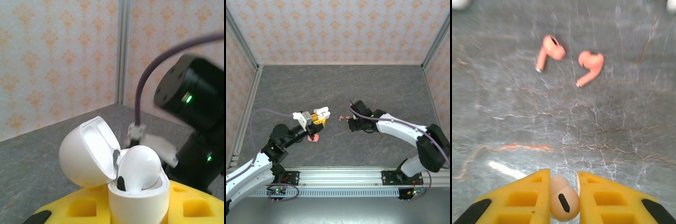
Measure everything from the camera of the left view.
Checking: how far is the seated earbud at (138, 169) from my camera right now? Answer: 64 mm
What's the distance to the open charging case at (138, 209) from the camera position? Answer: 57 mm
